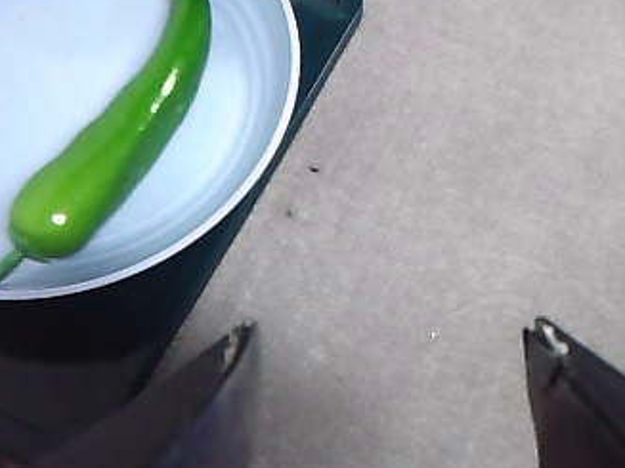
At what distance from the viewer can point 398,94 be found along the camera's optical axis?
40.5 centimetres

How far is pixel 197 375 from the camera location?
11.2cm

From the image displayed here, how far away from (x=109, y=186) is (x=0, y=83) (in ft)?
0.276

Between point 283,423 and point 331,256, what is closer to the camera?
point 283,423

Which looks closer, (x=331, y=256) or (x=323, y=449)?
(x=323, y=449)

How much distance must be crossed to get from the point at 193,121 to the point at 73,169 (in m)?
0.063

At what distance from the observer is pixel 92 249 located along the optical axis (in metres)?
0.355

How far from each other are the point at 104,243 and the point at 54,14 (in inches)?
4.62

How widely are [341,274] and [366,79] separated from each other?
0.102 meters

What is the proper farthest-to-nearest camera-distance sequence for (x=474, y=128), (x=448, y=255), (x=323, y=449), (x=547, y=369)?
(x=474, y=128)
(x=448, y=255)
(x=323, y=449)
(x=547, y=369)

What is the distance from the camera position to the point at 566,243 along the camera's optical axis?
1.200ft

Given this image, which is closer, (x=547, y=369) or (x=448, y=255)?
(x=547, y=369)

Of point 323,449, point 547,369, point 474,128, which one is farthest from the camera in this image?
point 474,128

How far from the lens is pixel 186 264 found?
370 mm

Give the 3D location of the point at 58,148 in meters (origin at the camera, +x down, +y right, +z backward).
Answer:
(-0.037, -0.107, -0.378)

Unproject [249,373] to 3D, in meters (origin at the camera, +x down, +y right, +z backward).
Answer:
(0.019, -0.009, -0.124)

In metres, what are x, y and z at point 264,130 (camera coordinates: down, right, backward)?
(-0.043, -0.020, -0.364)

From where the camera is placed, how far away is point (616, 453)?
0.093 meters

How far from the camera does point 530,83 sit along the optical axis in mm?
404

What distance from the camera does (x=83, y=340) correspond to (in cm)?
35.9

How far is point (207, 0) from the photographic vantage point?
0.387 meters

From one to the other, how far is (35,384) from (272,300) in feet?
0.312

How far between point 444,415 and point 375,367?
0.033 meters
